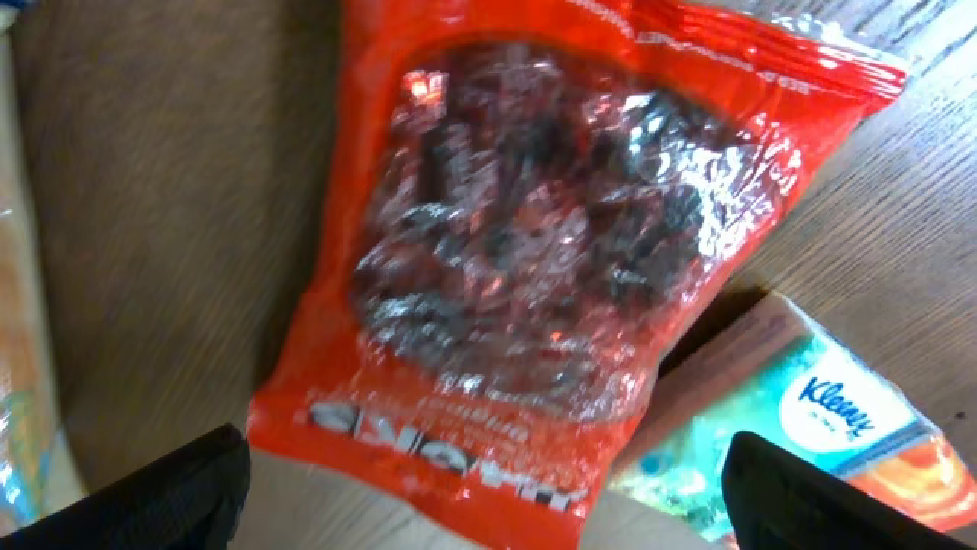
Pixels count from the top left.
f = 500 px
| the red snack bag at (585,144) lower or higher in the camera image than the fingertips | higher |
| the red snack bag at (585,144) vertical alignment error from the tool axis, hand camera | up: 5.3 centimetres |
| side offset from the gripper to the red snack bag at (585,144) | right: 2.1 centimetres |
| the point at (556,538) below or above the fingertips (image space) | below |
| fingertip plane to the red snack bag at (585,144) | 3.3 centimetres |
